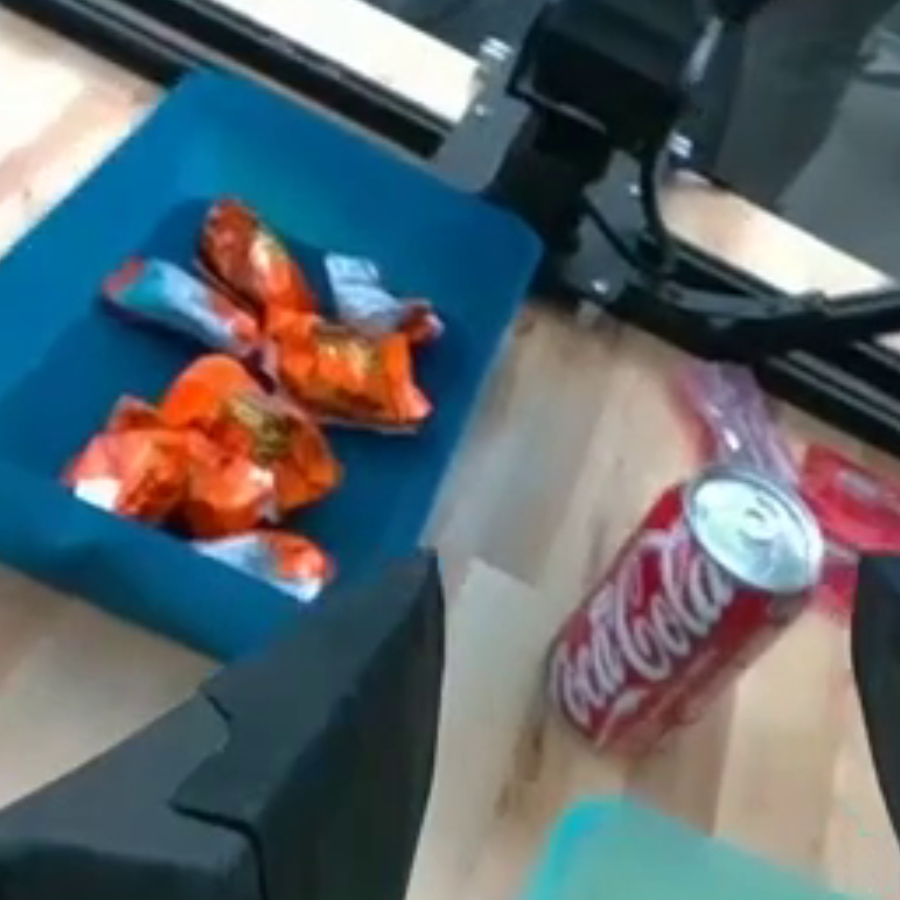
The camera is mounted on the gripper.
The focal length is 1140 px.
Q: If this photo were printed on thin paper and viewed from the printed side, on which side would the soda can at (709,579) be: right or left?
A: right
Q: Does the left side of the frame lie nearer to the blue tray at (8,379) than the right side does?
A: yes
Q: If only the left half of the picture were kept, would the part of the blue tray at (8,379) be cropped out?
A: no
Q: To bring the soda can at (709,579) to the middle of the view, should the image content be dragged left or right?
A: left
